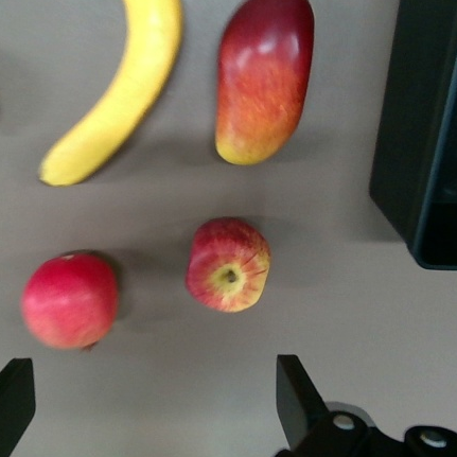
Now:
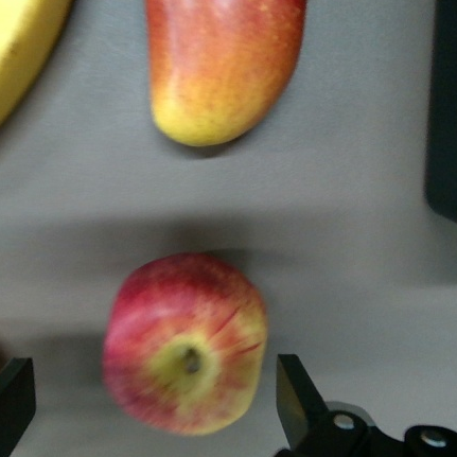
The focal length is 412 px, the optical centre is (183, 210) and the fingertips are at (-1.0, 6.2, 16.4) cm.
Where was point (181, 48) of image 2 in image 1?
[237, 122]
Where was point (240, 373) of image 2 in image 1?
[255, 283]
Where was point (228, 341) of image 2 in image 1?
[250, 268]
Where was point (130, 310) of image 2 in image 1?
[203, 250]
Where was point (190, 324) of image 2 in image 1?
[232, 259]
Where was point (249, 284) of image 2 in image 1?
[262, 238]
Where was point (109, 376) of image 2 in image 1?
[190, 282]
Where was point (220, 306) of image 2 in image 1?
[247, 251]
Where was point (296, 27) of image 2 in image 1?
[298, 112]
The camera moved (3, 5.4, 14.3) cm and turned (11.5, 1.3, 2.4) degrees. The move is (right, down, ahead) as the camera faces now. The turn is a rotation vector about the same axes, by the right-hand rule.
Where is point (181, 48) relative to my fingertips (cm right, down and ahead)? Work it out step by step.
In image 1: (237, 122)
Lens distortion: small
With the camera's turn undone = (237, 122) rotated by (-11.5, -1.3, -2.4) degrees = (224, 204)
Shift in y = 204 - 48 = 156 px
Pixels from centre = 204 - 210 = -6 px
Depth = (focal length · move down - pixels from centre · move ahead) / shift = (412 · 5.4 - (-6) · 14.3) / 156 = (2224.8 - (-85.8)) / 156 = 2310.6 / 156 = 14.8 cm
Right of the camera = (x - centre x) · depth / focal length = (181 - 183) · 14.8 / 412 = -0.1 cm
Down from the camera = (y - centre y) · depth / focal length = (48 - 210) · 14.8 / 412 = -5.8 cm
Offset = (right, down, depth) - fingertips = (-0.1, -5.8, 14.8) - (-1.0, 6.2, 16.4) = (0.9, -12.0, -1.6) cm
Would closing now pinch that exact spot? no
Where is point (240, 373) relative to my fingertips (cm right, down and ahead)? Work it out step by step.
In image 1: (255, 283)
Lens distortion: small
With the camera's turn undone = (255, 283) rotated by (-11.5, -1.3, -2.4) degrees = (254, 369)
Shift in x = 254 - 240 = 14 px
Pixels from centre = 254 - 183 = 71 px
Depth = (focal length · move right - pixels from centre · move ahead) / shift = (412 · 3 - 71 · 14.3) / 14 = (1236 - 1015.3) / 14 = 220.7 / 14 = 15.8 cm
Right of the camera = (x - centre x) · depth / focal length = (240 - 183) · 15.8 / 412 = 2.2 cm
Down from the camera = (y - centre y) · depth / focal length = (373 - 210) · 15.8 / 412 = 6.3 cm
Offset = (right, down, depth) - fingertips = (2.2, 6.3, 15.8) - (-1.0, 6.2, 16.4) = (3.2, 0.1, -0.6) cm
Would closing now pinch that exact spot? maybe
